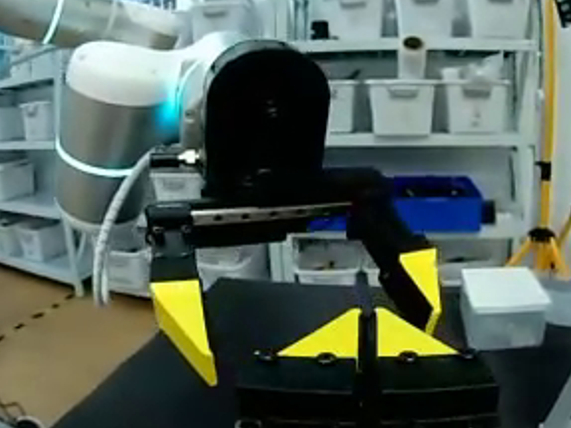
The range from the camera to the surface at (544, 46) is 55.7 in.
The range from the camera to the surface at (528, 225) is 66.5 in.
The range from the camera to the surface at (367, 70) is 82.8 in.
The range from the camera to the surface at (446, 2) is 61.1 in.
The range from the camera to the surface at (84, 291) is 99.6 in.
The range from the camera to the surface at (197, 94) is 12.1 in.
